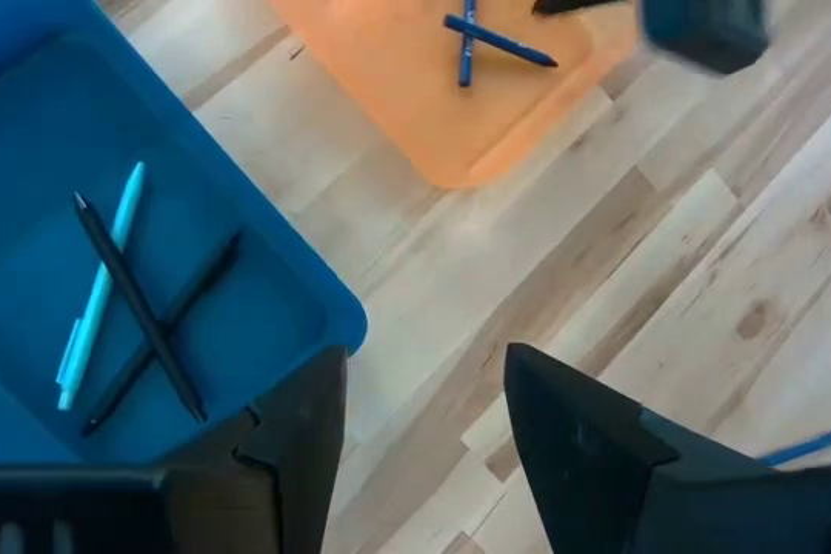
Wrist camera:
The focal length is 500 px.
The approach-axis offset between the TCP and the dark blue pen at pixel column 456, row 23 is 27.4 cm.
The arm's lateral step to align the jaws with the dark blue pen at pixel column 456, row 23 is 3.3 cm to the right.
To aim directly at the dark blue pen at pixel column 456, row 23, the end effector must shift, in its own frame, up.
